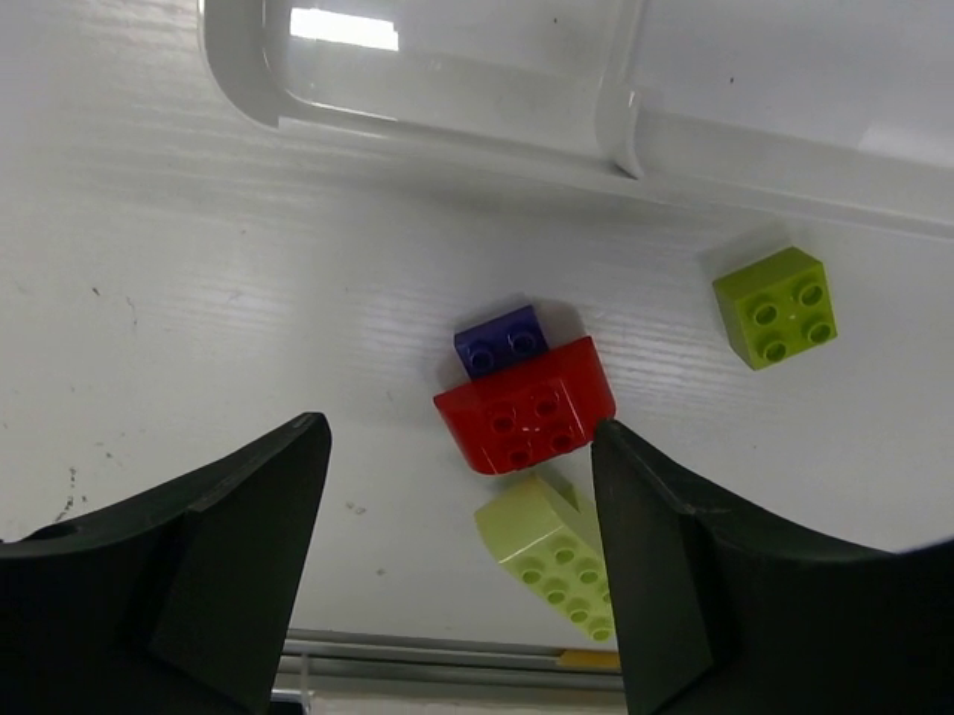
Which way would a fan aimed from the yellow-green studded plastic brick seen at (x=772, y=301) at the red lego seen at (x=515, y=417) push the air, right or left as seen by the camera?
Left.
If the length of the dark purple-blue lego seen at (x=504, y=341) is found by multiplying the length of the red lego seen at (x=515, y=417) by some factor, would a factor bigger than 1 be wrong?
Yes.
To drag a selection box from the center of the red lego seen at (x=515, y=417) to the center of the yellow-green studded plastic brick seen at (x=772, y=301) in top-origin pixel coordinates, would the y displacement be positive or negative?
Negative.
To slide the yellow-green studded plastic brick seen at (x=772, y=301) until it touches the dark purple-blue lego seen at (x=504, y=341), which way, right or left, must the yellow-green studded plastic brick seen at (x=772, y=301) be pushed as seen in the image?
Left.
